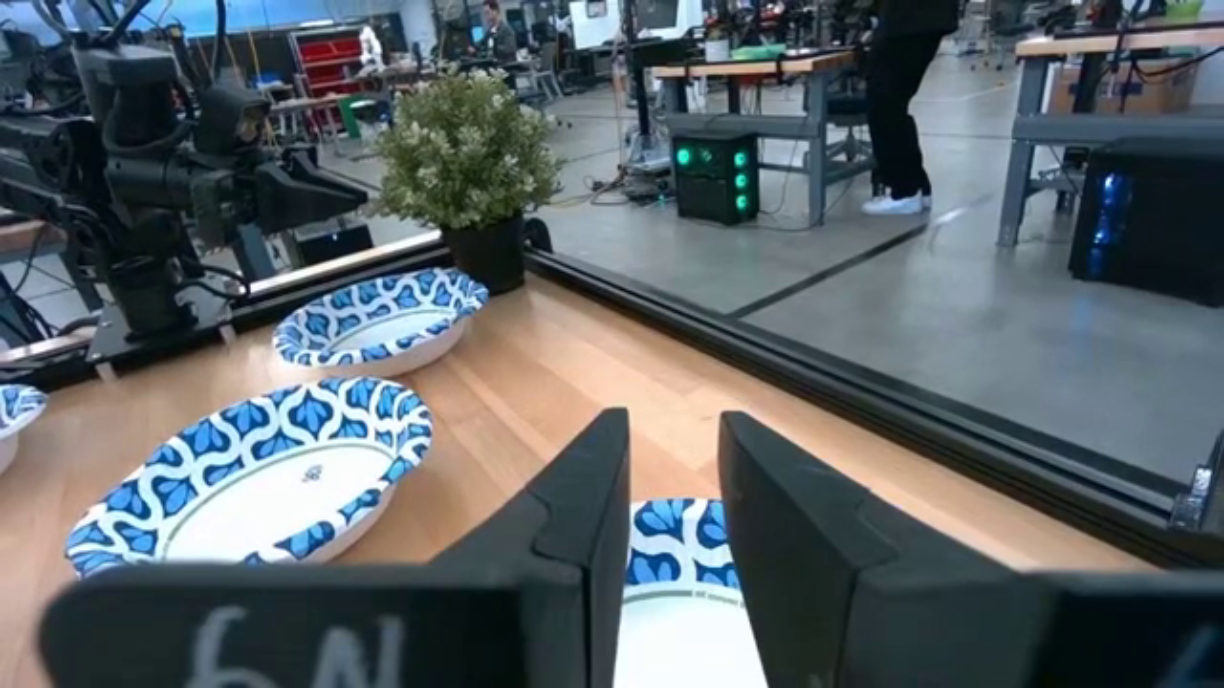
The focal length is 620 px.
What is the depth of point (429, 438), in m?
0.347
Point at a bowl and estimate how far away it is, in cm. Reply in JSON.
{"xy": [261, 488], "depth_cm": 37.3}
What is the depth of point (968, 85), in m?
5.086
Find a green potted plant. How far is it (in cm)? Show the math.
Position in the image: (473, 165)
Opposite edges: (397, 112), (531, 207)
Apparent size = sqrt((531 - 397)^2 + (207 - 112)^2) = 164 px
Actual size ≈ 15.4 cm
Distance from the camera = focal length * actual size / apparent size = 620 * 15.4 / 164 = 58.2 cm
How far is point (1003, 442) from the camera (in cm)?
32.0
